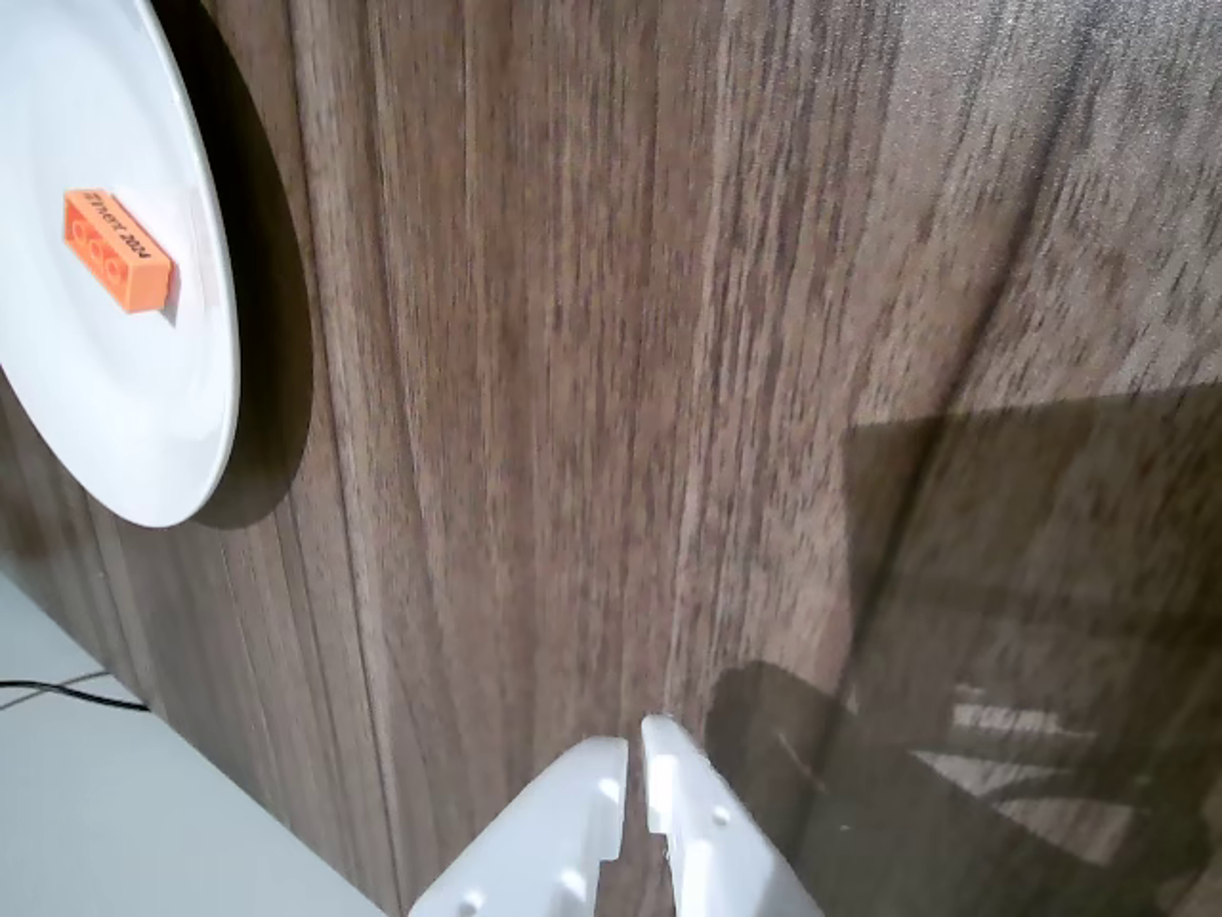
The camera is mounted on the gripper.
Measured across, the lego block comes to 2 cm.
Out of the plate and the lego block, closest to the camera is the lego block.
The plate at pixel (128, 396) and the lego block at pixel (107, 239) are 7 cm apart.
